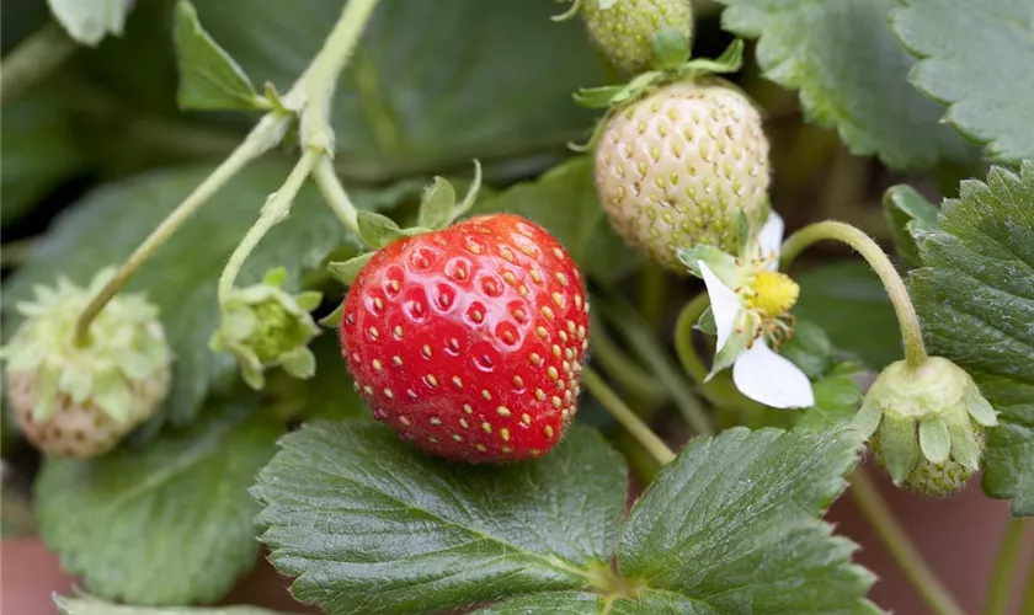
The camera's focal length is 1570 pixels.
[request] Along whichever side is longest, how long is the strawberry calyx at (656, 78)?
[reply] around 1.0 in
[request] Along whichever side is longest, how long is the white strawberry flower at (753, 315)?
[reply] around 0.9 in
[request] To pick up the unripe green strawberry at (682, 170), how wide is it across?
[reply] around 0.8 in
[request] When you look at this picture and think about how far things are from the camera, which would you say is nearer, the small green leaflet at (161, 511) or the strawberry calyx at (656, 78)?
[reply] the strawberry calyx
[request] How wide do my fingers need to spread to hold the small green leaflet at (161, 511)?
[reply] around 1.3 in
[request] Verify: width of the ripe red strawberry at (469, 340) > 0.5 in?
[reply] yes
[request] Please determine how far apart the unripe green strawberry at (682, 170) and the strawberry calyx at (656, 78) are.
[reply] around 0.5 in
